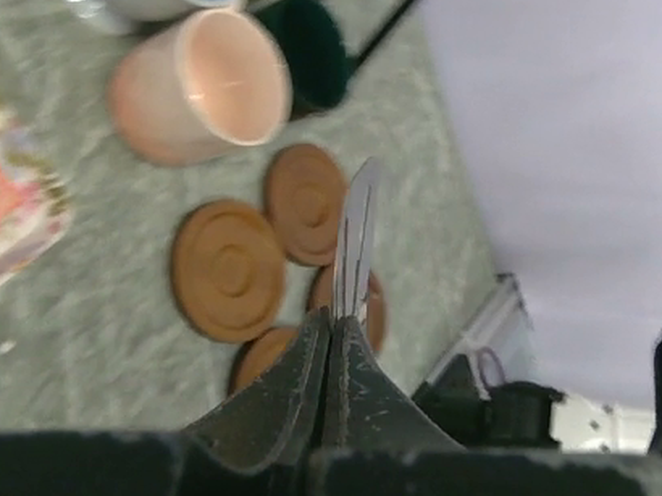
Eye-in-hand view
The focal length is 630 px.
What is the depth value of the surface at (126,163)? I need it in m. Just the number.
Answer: 0.437
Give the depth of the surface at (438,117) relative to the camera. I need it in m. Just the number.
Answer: 0.779
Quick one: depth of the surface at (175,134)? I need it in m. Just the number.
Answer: 0.400
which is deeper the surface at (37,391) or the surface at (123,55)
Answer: surface at (123,55)
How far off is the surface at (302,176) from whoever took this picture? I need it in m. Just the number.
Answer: 0.559
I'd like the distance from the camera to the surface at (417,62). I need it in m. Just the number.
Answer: 0.754
